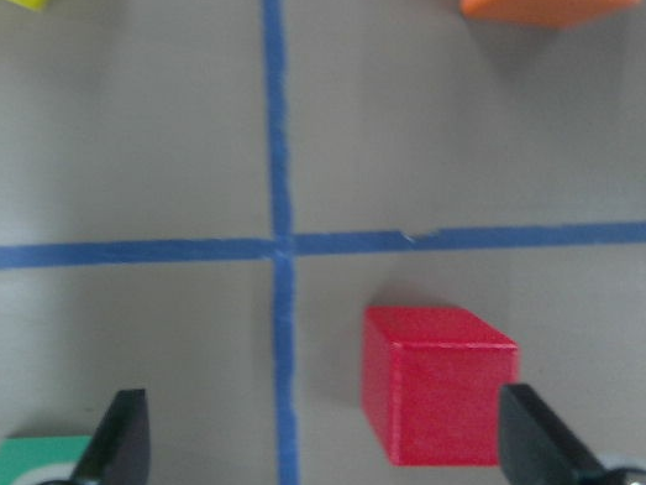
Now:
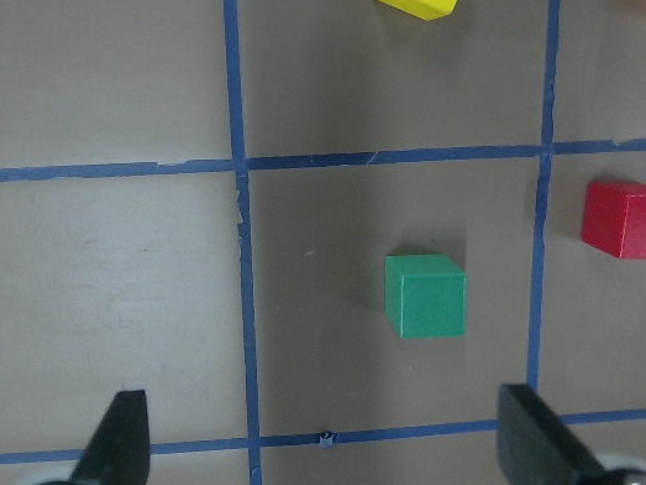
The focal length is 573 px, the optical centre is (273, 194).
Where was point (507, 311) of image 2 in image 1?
out of view
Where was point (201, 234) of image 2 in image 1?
out of view
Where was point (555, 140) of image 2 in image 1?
[296, 230]
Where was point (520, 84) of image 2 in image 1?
[223, 131]
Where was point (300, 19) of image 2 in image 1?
out of view
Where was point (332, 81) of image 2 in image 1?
out of view
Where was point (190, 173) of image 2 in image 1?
out of view
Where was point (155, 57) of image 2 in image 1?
out of view
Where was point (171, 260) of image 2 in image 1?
out of view
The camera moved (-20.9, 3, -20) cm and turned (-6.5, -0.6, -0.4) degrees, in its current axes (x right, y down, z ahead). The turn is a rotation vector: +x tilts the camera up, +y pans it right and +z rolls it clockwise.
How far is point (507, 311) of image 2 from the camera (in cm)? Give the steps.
In image 1: out of view, so can't triangulate
Depth by eye ~ 47.8 cm
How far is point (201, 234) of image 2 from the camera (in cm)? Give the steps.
In image 1: out of view, so can't triangulate
Depth by eye ~ 45.1 cm
